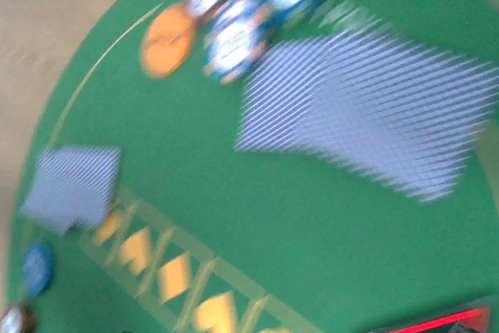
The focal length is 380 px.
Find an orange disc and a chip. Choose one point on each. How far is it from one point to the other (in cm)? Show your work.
Orange disc: pixel (169, 38), depth ≈ 27.1 cm
Chip: pixel (39, 263), depth ≈ 33.9 cm
Offset across the image ≈ 22.3 cm
Depth offset = 33.9 − 27.1 = 6.8 cm
Total distance = √(offset across the image² + depth offset²) = √(22.3² + 6.8²) = 23.3 cm
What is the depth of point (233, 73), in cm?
22.6
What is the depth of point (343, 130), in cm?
19.8
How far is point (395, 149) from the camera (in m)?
0.183
